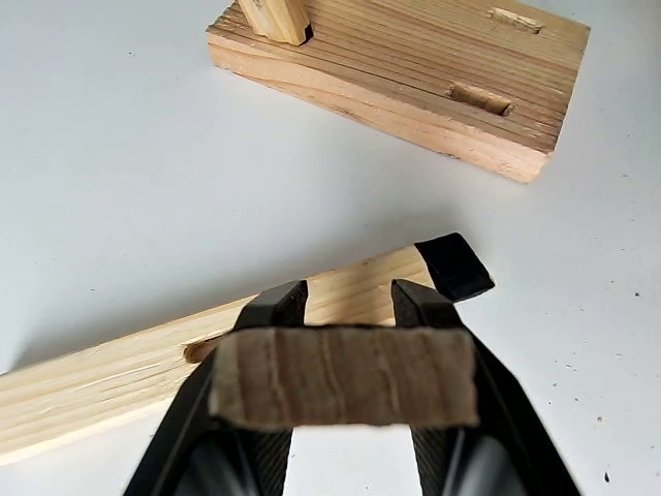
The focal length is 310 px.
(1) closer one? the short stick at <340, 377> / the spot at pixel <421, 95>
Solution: the short stick at <340, 377>
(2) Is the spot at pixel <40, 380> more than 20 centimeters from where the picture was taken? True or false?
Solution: false
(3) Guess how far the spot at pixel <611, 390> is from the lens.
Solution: 15.1 centimeters
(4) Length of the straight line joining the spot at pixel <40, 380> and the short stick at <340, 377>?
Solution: 15.6 centimeters
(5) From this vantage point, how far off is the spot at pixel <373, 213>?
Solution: 18.6 centimeters
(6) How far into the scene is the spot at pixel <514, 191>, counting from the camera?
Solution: 19.1 centimeters
